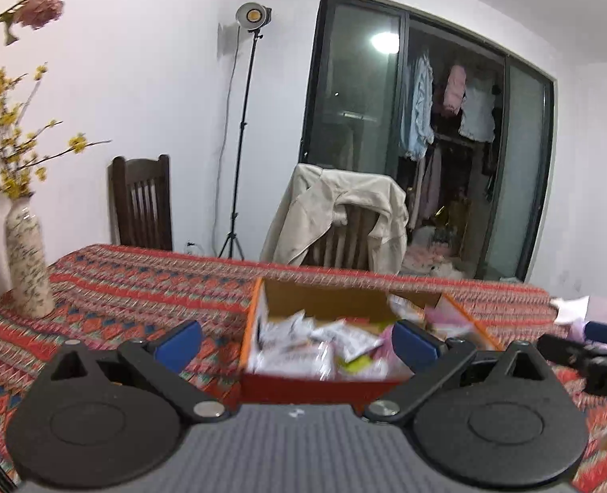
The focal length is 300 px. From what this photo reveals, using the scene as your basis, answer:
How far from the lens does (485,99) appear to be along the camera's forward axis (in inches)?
97.26

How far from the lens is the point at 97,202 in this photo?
0.669 metres

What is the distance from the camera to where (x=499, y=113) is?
8.035 feet

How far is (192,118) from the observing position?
1285 mm

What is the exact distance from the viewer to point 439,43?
2039mm

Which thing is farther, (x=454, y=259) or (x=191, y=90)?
(x=454, y=259)

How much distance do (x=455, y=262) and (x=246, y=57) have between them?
3.221 m

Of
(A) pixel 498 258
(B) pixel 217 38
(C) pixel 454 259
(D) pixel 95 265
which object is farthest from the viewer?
(C) pixel 454 259

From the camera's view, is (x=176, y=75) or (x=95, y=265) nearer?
(x=95, y=265)

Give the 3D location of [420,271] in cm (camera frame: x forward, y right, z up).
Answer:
(300.4, 124.4, -25.9)

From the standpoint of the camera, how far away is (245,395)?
0.859 ft

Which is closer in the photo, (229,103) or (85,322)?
(85,322)

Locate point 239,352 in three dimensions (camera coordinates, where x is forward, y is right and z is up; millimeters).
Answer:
(383, -86, -144)

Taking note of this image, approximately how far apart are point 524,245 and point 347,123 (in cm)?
202.0

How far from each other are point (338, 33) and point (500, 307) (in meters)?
2.046

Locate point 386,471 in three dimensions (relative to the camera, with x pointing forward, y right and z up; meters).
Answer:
(0.040, 0.015, -0.040)

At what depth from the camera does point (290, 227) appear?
1.213 metres

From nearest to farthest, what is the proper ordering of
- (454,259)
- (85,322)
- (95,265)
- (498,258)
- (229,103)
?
1. (85,322)
2. (95,265)
3. (229,103)
4. (498,258)
5. (454,259)

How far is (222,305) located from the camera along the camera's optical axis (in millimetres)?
495

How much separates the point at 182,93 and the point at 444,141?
302.2 centimetres

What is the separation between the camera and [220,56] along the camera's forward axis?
1508mm

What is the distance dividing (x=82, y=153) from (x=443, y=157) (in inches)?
144.70

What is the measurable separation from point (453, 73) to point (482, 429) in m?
3.074
